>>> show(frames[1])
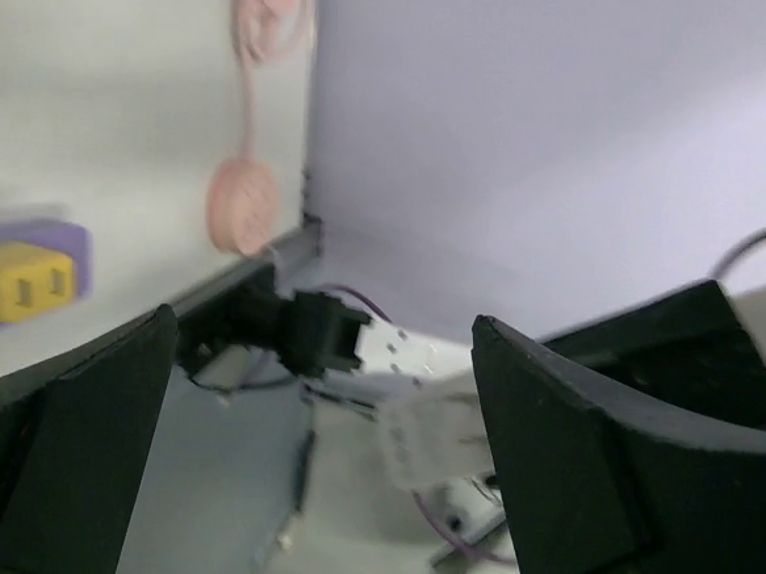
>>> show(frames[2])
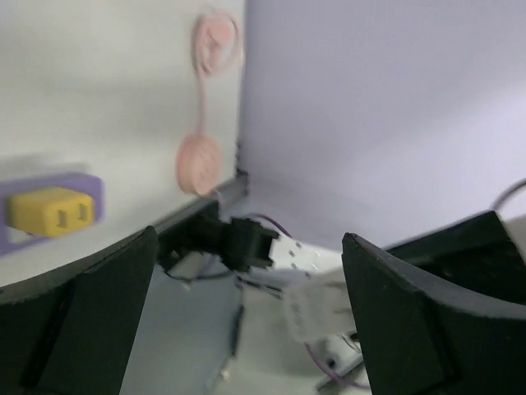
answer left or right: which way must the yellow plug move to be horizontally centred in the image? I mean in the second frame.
right
